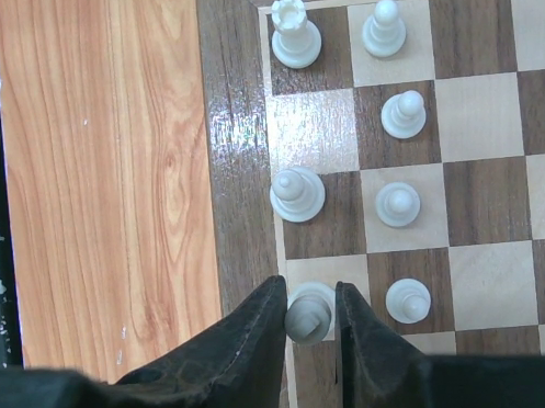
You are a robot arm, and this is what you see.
Q1. From the white pawn seen at (385, 27), how far is the board seen at (540, 241)? A rough figure will do. Write numbers in words.
A1. Nine centimetres

Q2. Quick one: depth of the board seen at (540, 241)? A rough figure will do. Write numbers in words.
A2. Seventeen centimetres

Q3. Does a 3.6 centimetres opening suffice to grasp the white pawn seen at (385, 27) across its width? Write 1 for yes and 0 for no.
A3. 1

